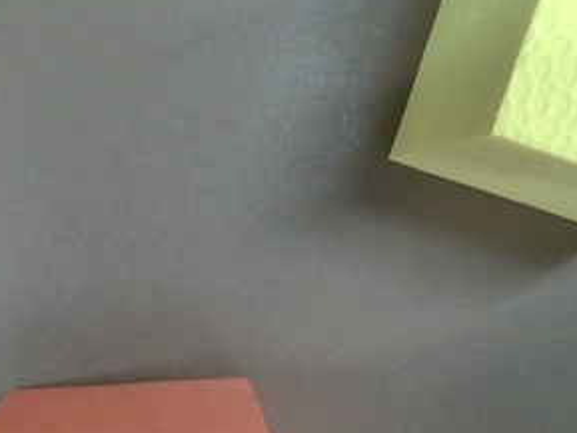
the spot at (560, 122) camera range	5 in
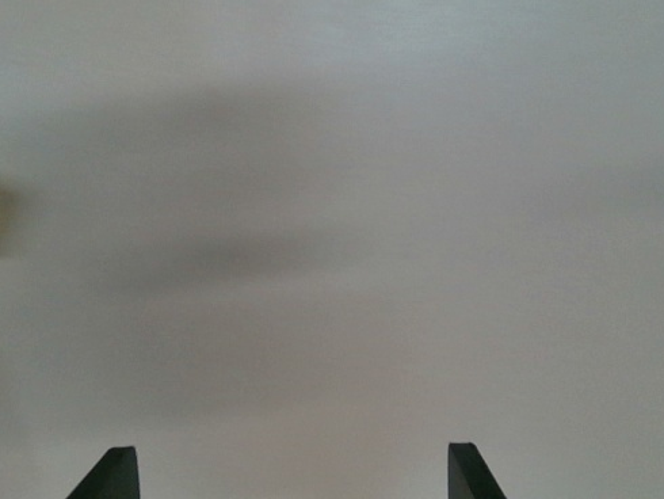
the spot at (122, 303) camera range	17 in
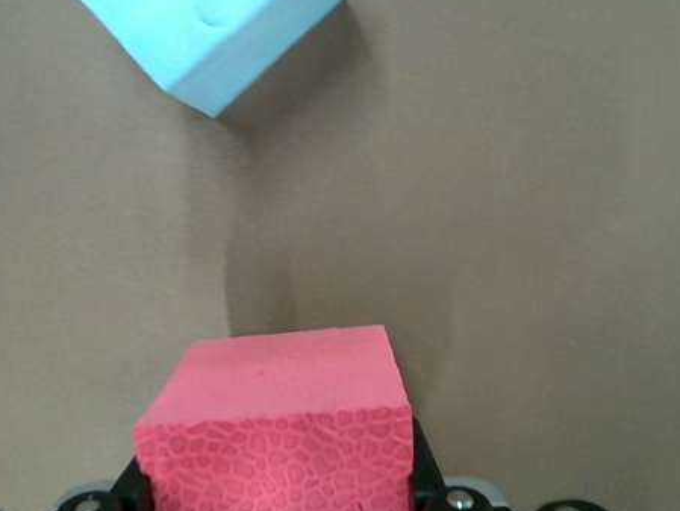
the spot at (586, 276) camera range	8 in
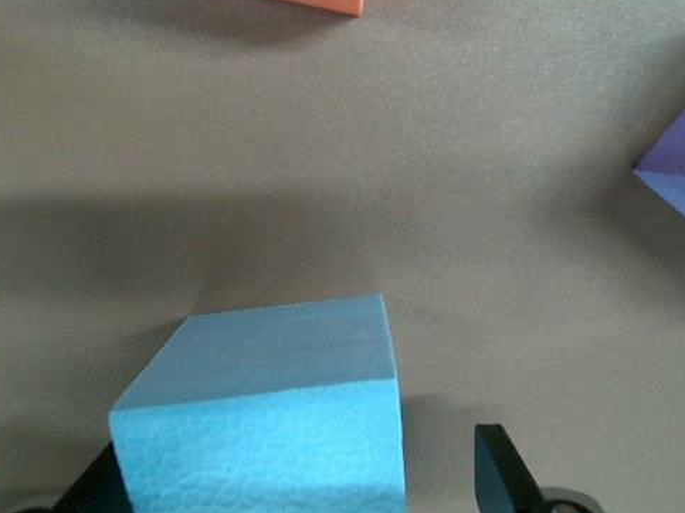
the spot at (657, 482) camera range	7 in
